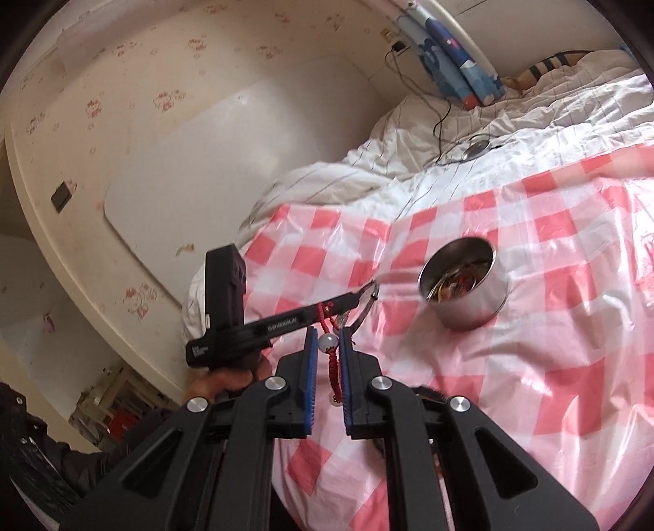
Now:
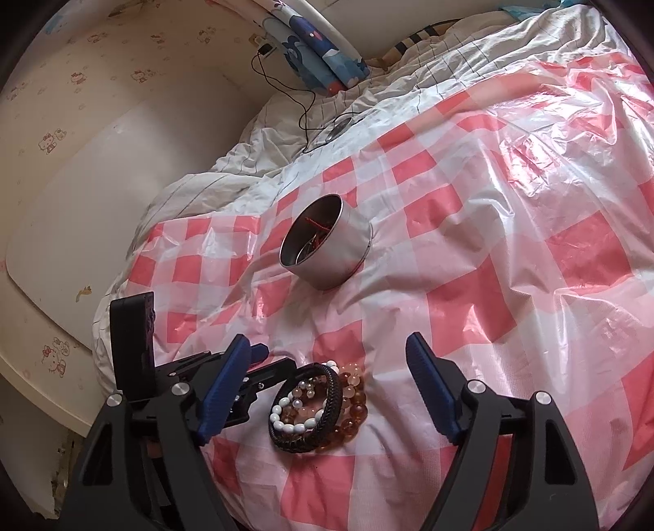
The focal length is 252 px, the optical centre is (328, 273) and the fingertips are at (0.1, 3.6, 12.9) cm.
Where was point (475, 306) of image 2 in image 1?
[578, 399]
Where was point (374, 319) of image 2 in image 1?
[495, 379]
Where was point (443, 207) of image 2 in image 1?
[579, 289]
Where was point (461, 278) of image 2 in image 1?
[576, 368]
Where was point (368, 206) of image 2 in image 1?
[509, 256]
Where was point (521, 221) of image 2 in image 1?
[635, 332]
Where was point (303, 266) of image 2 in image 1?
[443, 305]
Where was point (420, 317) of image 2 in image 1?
[535, 392]
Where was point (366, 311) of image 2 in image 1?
[490, 369]
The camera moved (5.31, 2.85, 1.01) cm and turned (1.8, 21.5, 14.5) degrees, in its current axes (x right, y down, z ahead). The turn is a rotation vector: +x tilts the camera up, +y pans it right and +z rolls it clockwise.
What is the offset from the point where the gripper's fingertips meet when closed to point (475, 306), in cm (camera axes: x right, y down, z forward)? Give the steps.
In image 1: (578, 399)
Lens distortion: too large to triangulate
Depth by eye ~ 13.0 cm
Right of the camera ~ 8.7 cm
Down from the camera ~ 2.0 cm
From the fingertips = (right, down, depth) - fingertips = (8.7, 2.0, 13.0) - (0.1, 3.6, 12.9) = (8.6, -1.6, 0.1) cm
Would the fingertips close on that exact spot? no
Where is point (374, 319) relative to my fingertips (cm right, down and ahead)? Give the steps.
In image 1: (495, 379)
Lens distortion: too large to triangulate
Depth by eye ~ 18.9 cm
Right of the camera = (x - centre x) * depth / focal length = (374 - 328) * 18.9 / 252 = 3.4 cm
Down from the camera = (y - centre y) * depth / focal length = (319 - 273) * 18.9 / 252 = 3.4 cm
From the fingertips = (right, down, depth) - fingertips = (3.4, 3.4, 18.9) - (0.1, 3.6, 12.9) = (3.3, -0.2, 6.0) cm
Would the fingertips close on that exact spot? no
